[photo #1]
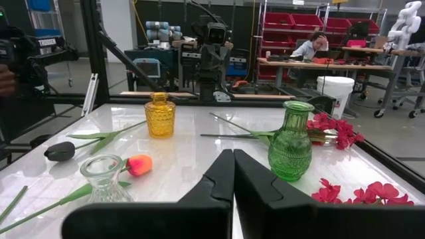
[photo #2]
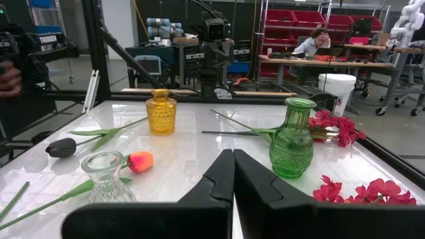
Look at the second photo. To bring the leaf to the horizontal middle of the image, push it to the right.
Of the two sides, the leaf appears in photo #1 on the left.
